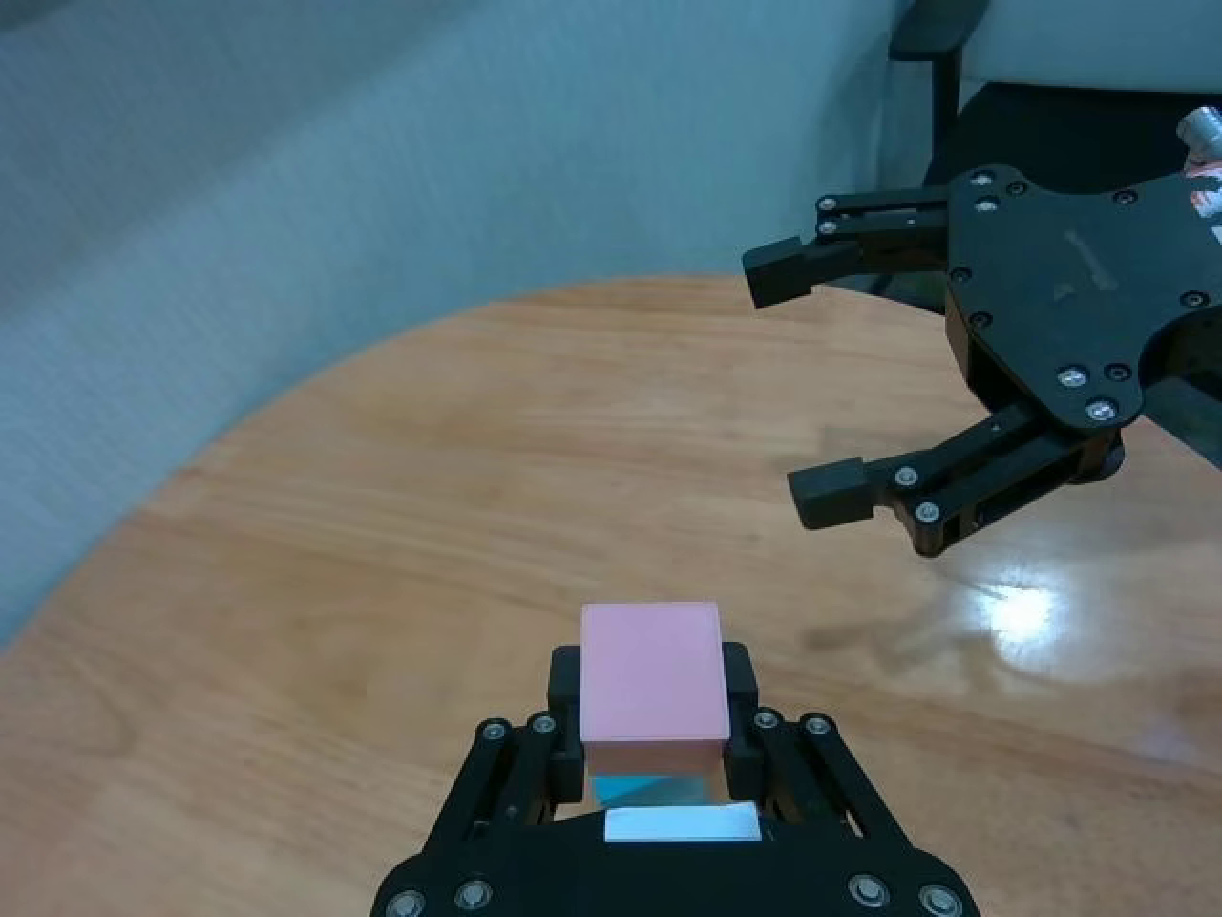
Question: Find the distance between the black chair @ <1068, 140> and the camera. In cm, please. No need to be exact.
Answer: 98

